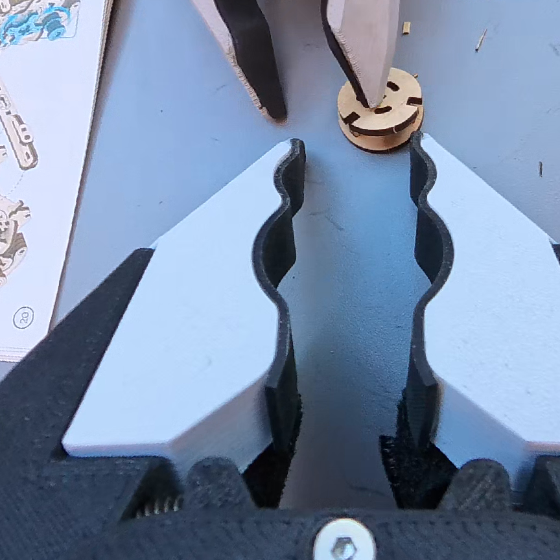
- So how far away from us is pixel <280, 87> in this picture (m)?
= 0.15
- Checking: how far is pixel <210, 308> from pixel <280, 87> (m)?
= 0.09
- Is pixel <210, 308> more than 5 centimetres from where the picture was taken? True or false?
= true
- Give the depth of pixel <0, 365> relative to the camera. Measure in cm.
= 17
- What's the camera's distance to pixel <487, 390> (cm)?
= 7
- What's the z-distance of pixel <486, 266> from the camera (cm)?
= 9
